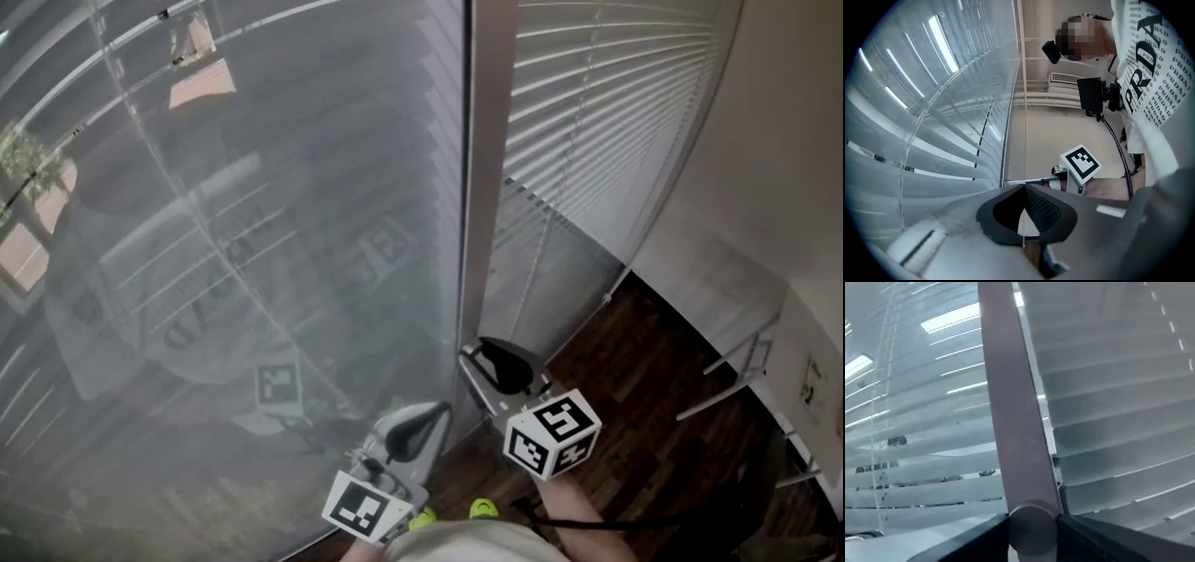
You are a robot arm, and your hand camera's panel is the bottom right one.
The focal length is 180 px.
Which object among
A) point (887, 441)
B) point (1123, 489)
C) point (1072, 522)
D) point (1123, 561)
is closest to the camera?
point (1123, 561)

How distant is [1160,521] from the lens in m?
0.12

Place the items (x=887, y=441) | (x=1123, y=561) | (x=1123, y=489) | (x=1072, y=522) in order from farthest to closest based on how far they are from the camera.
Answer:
(x=887, y=441) → (x=1123, y=489) → (x=1072, y=522) → (x=1123, y=561)

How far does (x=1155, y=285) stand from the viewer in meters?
0.17

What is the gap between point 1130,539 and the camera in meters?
0.06

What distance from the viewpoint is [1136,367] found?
153mm

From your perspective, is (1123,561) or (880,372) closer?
(1123,561)

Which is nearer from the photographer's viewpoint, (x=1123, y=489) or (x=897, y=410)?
(x=1123, y=489)

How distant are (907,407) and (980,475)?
0.397ft

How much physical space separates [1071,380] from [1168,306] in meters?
0.17

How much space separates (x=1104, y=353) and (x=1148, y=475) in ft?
0.40

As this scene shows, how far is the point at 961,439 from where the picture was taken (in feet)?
0.57

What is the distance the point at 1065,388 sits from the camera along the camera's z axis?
6.28 inches

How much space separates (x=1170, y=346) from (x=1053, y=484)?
7.34 inches

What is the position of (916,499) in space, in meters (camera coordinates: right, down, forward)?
(-0.110, 0.081, 0.171)

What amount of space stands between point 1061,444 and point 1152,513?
0.10 metres

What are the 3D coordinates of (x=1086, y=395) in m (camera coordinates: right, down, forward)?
(0.060, -0.023, 0.155)

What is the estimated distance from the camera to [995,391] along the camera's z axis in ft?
0.41

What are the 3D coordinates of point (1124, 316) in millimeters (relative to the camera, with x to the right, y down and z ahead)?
(112, -116, 164)

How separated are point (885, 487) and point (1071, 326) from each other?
0.902 feet

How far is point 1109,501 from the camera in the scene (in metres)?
0.14

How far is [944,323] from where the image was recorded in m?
0.21
